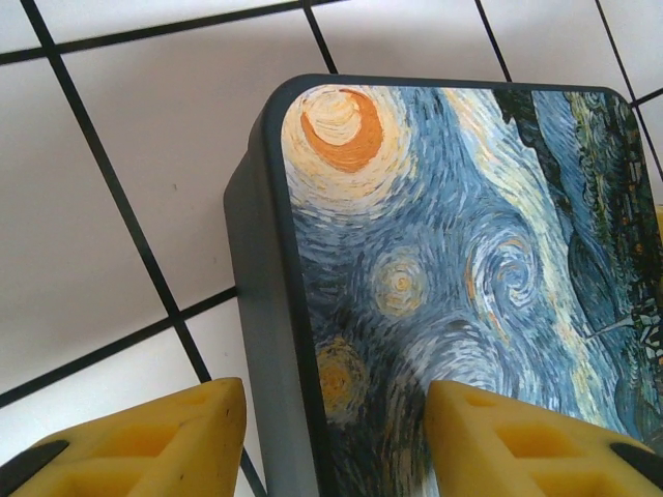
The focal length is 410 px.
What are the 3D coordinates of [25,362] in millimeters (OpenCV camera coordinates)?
(-94, 35, 126)

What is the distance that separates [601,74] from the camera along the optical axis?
0.250 m

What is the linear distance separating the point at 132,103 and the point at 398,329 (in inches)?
4.86

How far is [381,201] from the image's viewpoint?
0.304 ft

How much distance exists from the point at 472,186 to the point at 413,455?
0.065m

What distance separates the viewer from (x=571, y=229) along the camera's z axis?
0.116 metres

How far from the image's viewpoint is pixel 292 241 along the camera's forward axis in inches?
3.31

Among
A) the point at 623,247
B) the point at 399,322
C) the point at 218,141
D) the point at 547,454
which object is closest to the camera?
the point at 547,454

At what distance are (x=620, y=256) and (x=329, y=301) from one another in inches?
3.87

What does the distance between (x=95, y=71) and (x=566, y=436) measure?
17.0 centimetres

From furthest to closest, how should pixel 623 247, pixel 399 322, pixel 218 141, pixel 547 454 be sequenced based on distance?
pixel 218 141 > pixel 623 247 > pixel 399 322 > pixel 547 454

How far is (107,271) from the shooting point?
0.449 ft

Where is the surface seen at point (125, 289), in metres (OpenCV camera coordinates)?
(-0.069, 0.013, 0.139)

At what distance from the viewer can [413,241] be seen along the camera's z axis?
0.095 m

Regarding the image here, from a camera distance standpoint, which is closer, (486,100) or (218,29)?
(486,100)

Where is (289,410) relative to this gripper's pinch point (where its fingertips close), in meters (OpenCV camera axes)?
(-0.011, 0.003, 0.000)

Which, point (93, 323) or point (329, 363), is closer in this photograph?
point (329, 363)

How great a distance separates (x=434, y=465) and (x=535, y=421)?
0.028 meters

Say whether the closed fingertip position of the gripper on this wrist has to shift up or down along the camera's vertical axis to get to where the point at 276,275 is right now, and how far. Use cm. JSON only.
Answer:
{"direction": "up", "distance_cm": 2.9}

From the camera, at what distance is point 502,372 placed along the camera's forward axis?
0.101 metres

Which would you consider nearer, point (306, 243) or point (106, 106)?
point (306, 243)

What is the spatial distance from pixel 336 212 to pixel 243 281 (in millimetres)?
57

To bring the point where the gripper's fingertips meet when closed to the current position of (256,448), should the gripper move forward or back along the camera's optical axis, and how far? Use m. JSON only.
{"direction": "forward", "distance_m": 0.056}

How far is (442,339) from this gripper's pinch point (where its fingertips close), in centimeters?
2.9

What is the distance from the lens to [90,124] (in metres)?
0.139

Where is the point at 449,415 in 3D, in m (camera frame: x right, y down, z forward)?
(0.023, 0.032, 0.078)

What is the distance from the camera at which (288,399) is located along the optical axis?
0.094m
